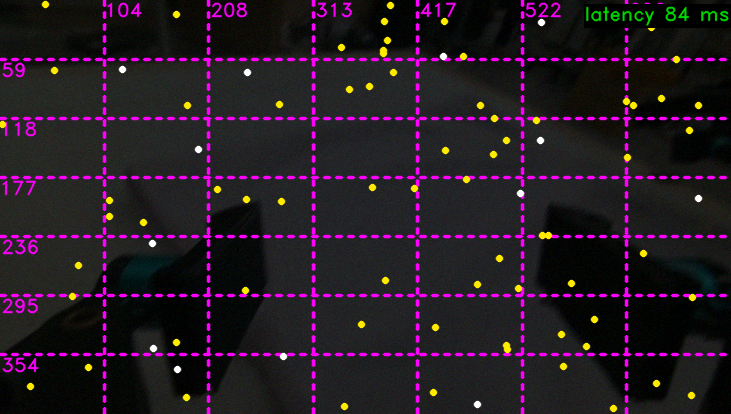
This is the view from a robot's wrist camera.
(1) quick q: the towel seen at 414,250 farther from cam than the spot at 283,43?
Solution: No.
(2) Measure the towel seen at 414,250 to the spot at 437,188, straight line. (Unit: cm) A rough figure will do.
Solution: Approximately 8 cm.
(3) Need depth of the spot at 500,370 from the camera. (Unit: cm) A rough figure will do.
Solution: Approximately 19 cm.
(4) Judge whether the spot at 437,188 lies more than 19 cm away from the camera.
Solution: Yes.
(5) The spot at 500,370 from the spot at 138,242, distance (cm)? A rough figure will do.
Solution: Approximately 20 cm.
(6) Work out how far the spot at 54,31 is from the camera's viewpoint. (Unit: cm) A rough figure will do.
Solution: Approximately 189 cm.
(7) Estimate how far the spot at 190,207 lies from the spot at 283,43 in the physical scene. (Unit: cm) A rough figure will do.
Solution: Approximately 246 cm.
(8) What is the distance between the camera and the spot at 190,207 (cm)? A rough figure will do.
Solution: Approximately 23 cm.
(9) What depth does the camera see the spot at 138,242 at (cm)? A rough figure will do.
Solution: Approximately 20 cm.
